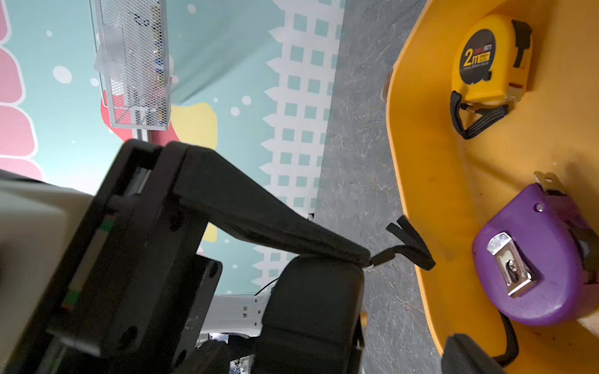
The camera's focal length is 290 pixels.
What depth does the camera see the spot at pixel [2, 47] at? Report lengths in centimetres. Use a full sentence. The estimated depth of the spot at pixel [2, 47] from the camera is 62.3 centimetres.
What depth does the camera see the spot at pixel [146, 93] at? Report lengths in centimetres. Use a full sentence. The estimated depth of the spot at pixel [146, 93] from the camera is 54.8 centimetres.
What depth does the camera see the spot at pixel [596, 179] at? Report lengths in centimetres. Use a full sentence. The estimated depth of the spot at pixel [596, 179] from the camera is 14.2 centimetres.
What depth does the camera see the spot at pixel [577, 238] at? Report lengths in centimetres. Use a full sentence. The estimated depth of the spot at pixel [577, 238] from the camera is 13.2 centimetres.
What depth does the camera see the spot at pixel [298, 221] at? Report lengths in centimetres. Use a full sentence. The estimated depth of the spot at pixel [298, 221] from the camera is 11.0 centimetres.
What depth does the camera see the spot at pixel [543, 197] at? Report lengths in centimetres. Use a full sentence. The estimated depth of the spot at pixel [543, 197] from the camera is 14.8 centimetres.
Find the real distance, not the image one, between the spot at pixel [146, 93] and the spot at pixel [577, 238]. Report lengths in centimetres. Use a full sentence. In the real scene, the spot at pixel [146, 93] and the spot at pixel [577, 238] are separated by 61.0 centimetres, point to point.
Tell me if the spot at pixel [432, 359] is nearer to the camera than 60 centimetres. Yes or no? yes
